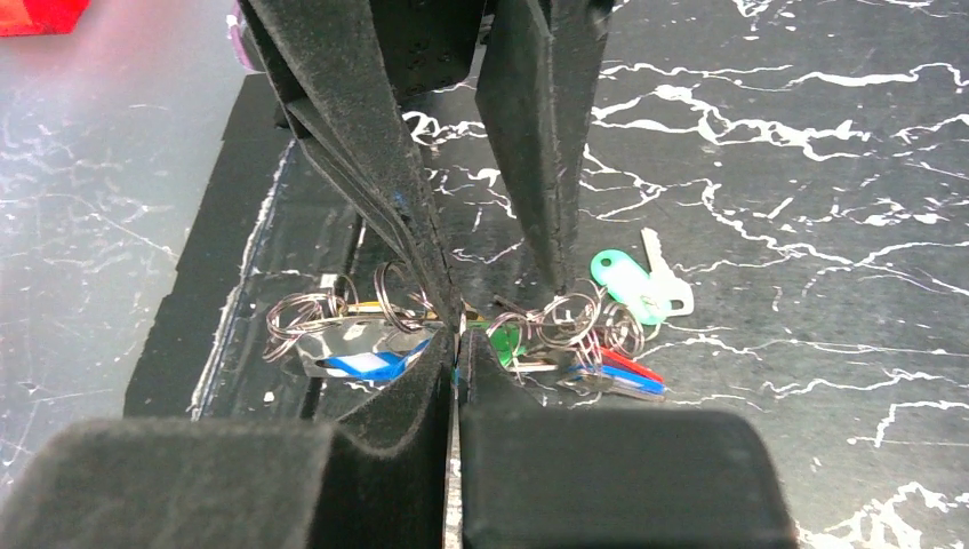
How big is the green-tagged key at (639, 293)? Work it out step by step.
Physical size ≈ 4.8 cm
Opposite edges: (598, 254), (664, 317)
Size in the image = sqrt((664 - 598)^2 + (317 - 254)^2) = 91 px
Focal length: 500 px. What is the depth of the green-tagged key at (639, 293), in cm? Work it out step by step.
Distance from the camera = focal length * physical size / size in the image = 500 * 4.8 / 91 = 26.4 cm
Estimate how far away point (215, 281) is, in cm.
31.5
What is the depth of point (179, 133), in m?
0.380
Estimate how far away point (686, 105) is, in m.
0.299
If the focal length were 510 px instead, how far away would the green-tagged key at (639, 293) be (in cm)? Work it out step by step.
Distance from the camera = focal length * physical size / size in the image = 510 * 4.8 / 91 = 26.9 cm
